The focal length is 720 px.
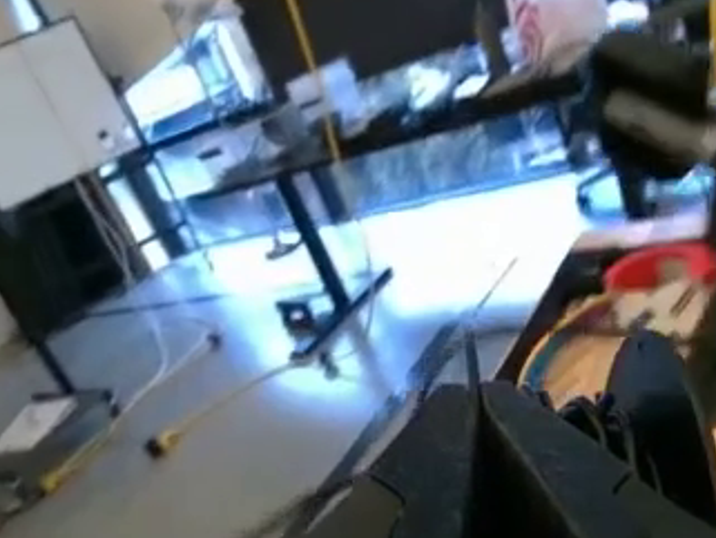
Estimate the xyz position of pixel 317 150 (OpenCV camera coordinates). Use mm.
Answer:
(-139, -415, 2576)

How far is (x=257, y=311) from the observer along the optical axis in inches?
150.68

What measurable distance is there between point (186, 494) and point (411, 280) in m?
1.47

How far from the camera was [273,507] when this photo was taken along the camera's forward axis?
7.103 ft

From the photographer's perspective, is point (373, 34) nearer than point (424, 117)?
No

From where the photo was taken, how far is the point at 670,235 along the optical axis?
78.8 cm

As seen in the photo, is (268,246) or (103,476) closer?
(103,476)

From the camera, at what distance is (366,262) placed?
377.2 centimetres

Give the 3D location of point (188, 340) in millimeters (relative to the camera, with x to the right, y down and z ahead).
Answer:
(-882, 375, 3806)

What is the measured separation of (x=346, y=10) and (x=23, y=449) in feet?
8.18

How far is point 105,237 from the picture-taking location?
4.77 m

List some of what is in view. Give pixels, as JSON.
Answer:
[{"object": "puck", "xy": [656, 427]}, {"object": "thin wire", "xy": [469, 364]}]

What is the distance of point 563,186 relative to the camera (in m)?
3.68

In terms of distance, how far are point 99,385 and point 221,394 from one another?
37.34 inches

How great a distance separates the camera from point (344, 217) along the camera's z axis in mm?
4090

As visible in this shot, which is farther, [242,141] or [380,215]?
[380,215]

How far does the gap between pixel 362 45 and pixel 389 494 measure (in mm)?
3745

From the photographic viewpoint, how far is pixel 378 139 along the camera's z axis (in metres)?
2.32
